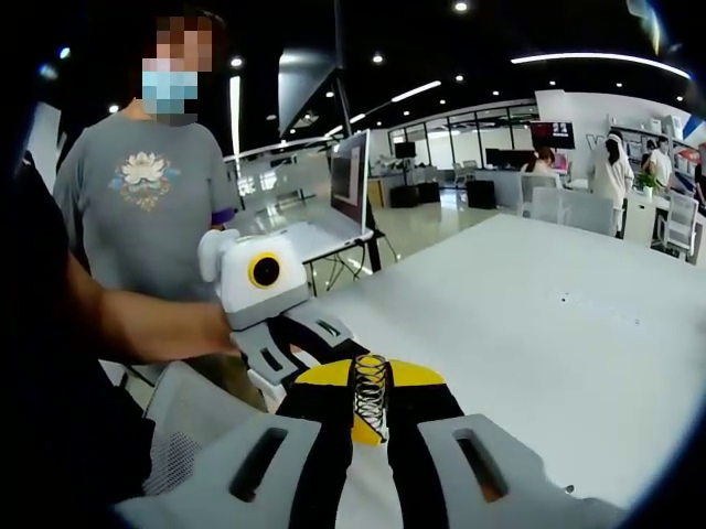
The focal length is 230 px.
From where the picture was taken, pixel (x=267, y=168) is about 15 ft away.
From where the picture was taken, pixel (x=397, y=150) is about 15 ft away.
From where the picture was taken, pixel (x=473, y=112) is about 14 ft away.
